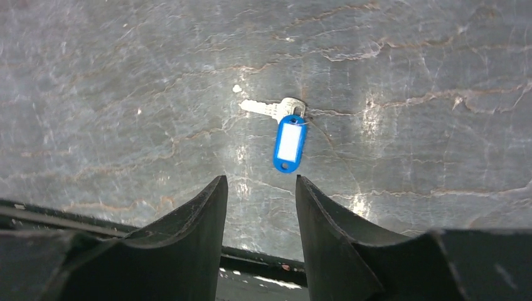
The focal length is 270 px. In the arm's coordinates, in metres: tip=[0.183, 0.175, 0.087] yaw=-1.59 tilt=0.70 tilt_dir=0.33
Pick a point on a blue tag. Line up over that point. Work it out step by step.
Blue tag: pixel (290, 131)
Spot straight below the gripper: (286, 152)
Gap right in the picture ≈ 0.003 m
Gap up in the picture ≈ 0.017 m
Picture right, in the arm's axes = (cos(yaw), sin(yaw)) = (cos(-1.59), sin(-1.59)) = (-0.019, -1.000)
Picture up, in the arm's axes = (-sin(yaw), cos(yaw)) = (1.000, -0.019)
Move = gap right × picture right + gap up × picture up = 0.003 × (-0.019, -1.000) + 0.017 × (1.000, -0.019) = (0.017, -0.003) m
New position = tip + move = (0.183, 0.175) + (0.017, -0.003) = (0.200, 0.172) m
Distance to move = √(0.017² + (-0.003)²) = 0.017 m
Lined up before moving (within 0.02 m)? 0.017 < 0.02, so yes
